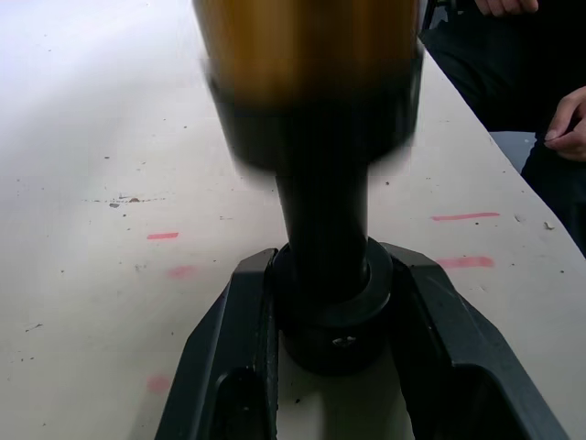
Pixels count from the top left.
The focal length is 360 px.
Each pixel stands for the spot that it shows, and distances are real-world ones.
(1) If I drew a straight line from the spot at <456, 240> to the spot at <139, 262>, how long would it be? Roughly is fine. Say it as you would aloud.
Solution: one hundred one millimetres
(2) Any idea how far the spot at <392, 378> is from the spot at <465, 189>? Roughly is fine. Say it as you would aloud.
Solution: seventy-five millimetres
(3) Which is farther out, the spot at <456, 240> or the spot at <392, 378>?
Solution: the spot at <456, 240>
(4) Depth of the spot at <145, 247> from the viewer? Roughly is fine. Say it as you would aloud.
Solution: one hundred twenty-one millimetres
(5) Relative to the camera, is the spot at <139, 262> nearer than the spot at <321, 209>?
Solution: nope
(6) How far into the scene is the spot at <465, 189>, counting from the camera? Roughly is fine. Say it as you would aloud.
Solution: one hundred twenty-eight millimetres
